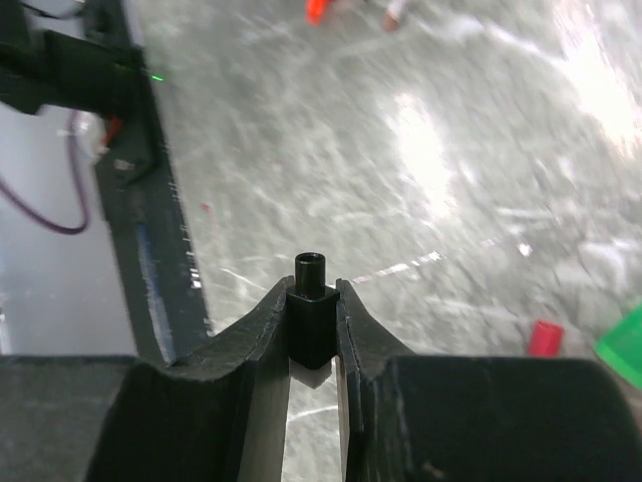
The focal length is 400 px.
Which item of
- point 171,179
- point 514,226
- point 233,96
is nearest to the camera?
point 514,226

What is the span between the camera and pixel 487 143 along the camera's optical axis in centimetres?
20.5

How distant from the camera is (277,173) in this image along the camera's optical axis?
11.30 inches

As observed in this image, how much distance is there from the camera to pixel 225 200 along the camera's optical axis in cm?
32.0

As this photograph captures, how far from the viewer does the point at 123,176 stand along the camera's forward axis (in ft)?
1.273

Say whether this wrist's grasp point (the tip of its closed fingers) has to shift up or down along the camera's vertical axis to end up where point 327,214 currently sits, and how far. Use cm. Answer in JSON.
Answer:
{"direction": "up", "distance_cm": 3.5}

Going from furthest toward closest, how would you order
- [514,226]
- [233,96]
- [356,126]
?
1. [233,96]
2. [356,126]
3. [514,226]

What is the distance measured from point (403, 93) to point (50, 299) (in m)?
0.528

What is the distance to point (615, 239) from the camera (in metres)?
0.177

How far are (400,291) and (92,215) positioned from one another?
368 mm

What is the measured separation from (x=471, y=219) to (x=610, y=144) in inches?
2.74

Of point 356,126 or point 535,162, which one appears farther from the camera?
point 356,126

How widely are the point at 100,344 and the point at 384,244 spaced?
1.233 feet

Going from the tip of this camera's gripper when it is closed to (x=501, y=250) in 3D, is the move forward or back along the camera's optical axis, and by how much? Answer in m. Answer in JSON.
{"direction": "forward", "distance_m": 0.056}

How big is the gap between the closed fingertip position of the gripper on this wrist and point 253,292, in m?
0.170

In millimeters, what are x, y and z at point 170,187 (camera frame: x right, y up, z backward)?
(-144, 47, -358)

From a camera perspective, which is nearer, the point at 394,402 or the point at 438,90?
the point at 394,402

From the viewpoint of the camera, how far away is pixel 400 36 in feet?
0.748

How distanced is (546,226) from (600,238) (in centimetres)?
2.3

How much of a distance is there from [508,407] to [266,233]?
0.898 feet

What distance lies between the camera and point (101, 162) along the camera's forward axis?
416mm

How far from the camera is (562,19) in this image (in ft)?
0.601

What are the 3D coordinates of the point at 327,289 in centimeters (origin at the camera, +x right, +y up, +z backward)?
(0.0, -1.6, -12.5)

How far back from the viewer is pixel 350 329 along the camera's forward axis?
0.094 m

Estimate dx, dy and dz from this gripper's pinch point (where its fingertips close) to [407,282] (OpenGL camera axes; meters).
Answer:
(0.053, -0.008, -0.086)

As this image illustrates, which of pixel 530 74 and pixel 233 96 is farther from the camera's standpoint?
pixel 233 96

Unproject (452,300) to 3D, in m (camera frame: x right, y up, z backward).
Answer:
(0.070, -0.035, -0.221)
